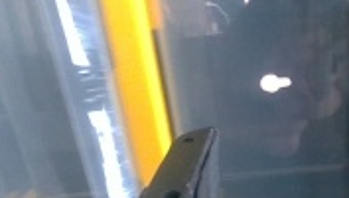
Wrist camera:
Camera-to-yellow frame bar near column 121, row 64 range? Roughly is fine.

15cm.

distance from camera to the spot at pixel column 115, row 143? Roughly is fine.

16cm.

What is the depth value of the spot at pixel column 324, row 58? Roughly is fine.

14cm.

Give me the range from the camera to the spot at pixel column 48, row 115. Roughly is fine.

16cm.

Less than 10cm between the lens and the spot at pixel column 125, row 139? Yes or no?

No.

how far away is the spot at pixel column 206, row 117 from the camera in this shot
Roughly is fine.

16cm.

